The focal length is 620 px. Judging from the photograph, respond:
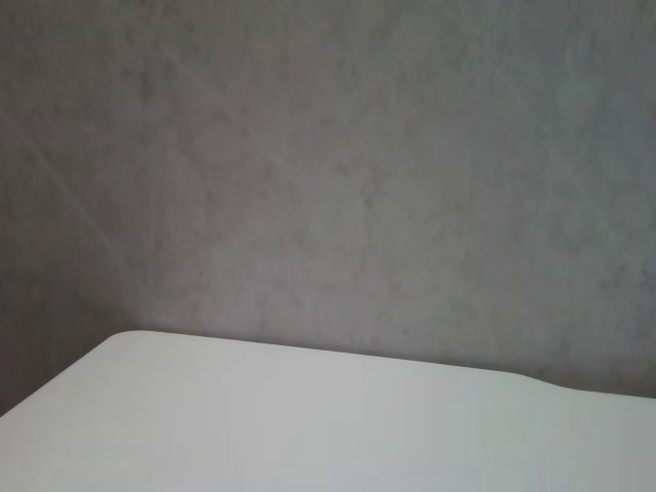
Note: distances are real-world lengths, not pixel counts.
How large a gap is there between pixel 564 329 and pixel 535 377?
0.190ft

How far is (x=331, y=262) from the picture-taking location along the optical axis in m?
0.64

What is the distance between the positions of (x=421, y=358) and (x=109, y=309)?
0.34m

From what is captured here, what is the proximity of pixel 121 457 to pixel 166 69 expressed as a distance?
37.0cm

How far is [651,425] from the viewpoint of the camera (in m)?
0.54

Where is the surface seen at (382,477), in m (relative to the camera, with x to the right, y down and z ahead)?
(0.042, 0.155, 0.426)

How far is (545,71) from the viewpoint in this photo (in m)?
0.58

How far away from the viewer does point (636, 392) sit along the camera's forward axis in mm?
626

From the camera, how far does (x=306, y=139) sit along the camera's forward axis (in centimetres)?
61.7

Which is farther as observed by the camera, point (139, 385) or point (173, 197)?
point (173, 197)

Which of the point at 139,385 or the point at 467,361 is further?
the point at 467,361

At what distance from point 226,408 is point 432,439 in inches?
6.56

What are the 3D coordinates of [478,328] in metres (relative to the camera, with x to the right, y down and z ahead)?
(0.159, 0.081, 0.637)

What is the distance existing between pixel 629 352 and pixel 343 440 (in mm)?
324

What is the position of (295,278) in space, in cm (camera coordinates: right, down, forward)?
(-2.7, 3.1, 64.9)

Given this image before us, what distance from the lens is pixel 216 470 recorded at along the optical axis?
1.384 feet

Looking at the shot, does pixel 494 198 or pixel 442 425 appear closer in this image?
pixel 442 425

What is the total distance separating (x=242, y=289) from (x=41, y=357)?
0.25 meters

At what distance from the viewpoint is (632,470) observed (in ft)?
1.50

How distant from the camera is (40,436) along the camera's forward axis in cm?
45.5

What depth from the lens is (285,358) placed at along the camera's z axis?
24.86 inches
